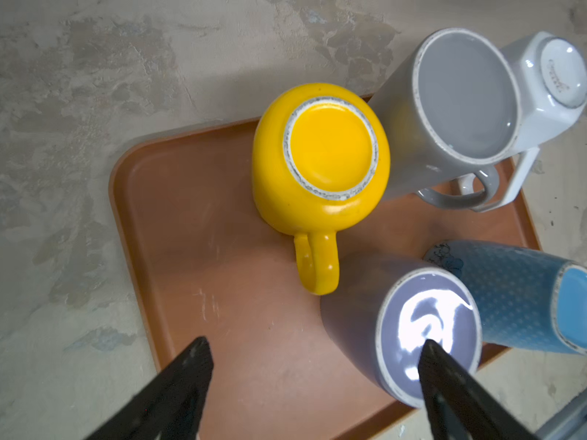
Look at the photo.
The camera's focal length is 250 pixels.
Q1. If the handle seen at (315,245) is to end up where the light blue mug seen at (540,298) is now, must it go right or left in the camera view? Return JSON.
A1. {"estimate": "right"}

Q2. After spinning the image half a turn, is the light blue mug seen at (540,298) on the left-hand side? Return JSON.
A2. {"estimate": "yes"}

